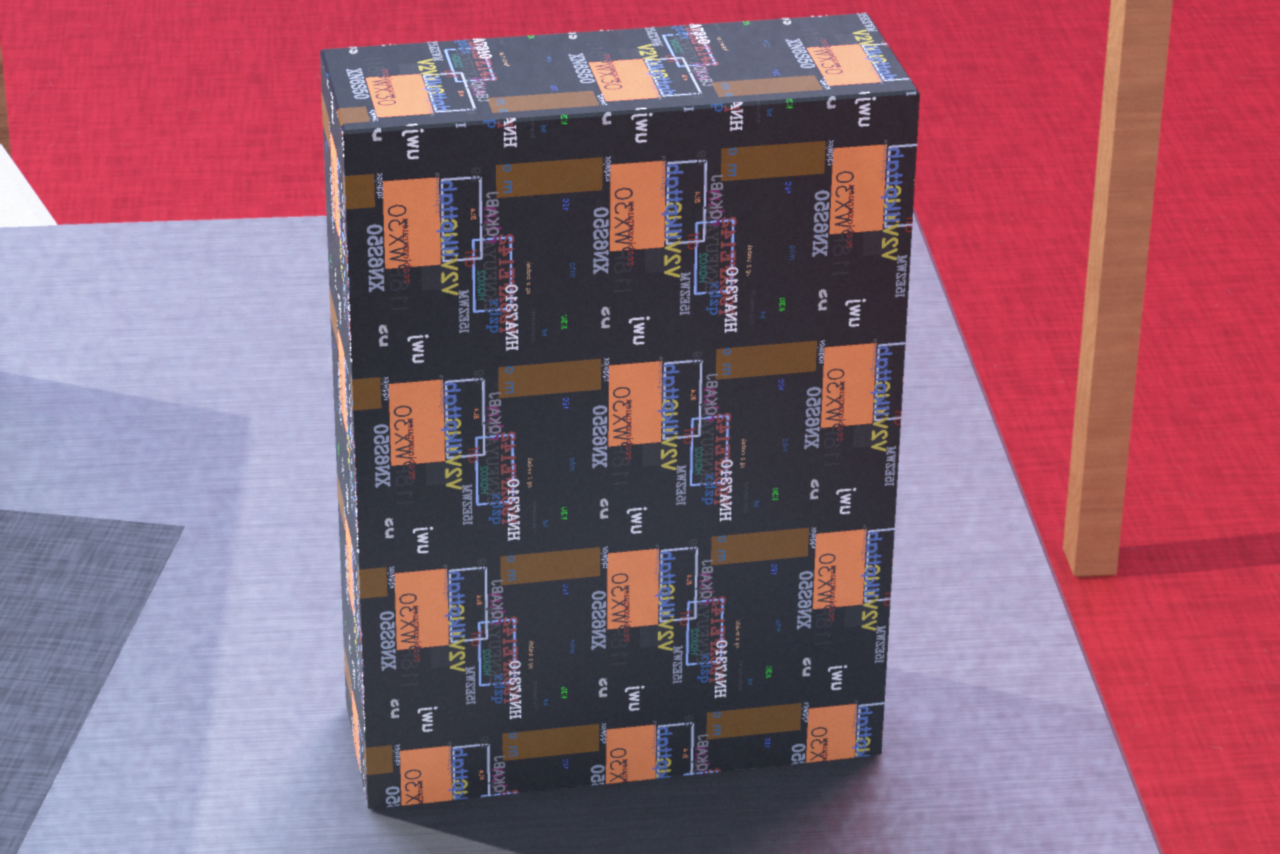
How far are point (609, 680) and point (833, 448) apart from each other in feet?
0.313

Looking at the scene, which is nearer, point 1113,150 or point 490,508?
point 490,508

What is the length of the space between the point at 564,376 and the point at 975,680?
0.197 m

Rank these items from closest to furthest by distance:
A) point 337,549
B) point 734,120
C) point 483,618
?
point 734,120
point 483,618
point 337,549

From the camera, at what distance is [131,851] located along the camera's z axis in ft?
3.102

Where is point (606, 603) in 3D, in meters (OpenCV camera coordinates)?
(-0.010, 0.050, 0.944)

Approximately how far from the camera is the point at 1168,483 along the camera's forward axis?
261.5 cm

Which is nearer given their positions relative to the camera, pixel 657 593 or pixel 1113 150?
pixel 657 593

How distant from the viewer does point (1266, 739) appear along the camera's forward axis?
2.313 metres

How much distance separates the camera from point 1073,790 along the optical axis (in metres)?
0.976

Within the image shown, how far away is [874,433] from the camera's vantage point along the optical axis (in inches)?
36.72

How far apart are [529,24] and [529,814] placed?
249.5 cm

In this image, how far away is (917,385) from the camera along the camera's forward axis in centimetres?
118.8

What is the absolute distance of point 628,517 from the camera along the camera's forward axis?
931 mm

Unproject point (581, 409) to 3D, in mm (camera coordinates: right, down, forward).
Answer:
(-16, -5, 910)

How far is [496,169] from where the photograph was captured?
0.869 m

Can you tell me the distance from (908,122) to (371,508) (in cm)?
18.1
